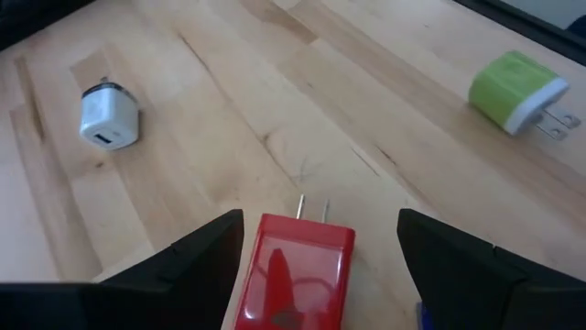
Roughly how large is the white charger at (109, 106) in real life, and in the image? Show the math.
Actual size: about 4.6 cm
Endpoints: (109, 82), (109, 149)
Size in pixels = 149 - 82 = 67 px
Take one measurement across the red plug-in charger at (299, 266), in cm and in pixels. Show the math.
Actual size: about 4.4 cm
Endpoints: (250, 259), (349, 275)
Size in pixels = sqrt((349 - 250)^2 + (275 - 259)^2) = 100 px
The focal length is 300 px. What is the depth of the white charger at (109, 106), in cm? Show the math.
Depth = focal length * actual size / size in pixels = 300 * 4.6 / 67 = 20.6 cm
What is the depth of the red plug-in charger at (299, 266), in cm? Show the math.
Depth = focal length * actual size / size in pixels = 300 * 4.4 / 100 = 13.2 cm
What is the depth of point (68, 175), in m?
0.21
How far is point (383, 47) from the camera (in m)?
0.22
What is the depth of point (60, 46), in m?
0.28
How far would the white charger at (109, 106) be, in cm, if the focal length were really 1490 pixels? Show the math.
Depth = focal length * actual size / size in pixels = 1490 * 4.6 / 67 = 102.3 cm
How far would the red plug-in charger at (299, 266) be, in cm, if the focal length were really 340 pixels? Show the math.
Depth = focal length * actual size / size in pixels = 340 * 4.4 / 100 = 15.0 cm
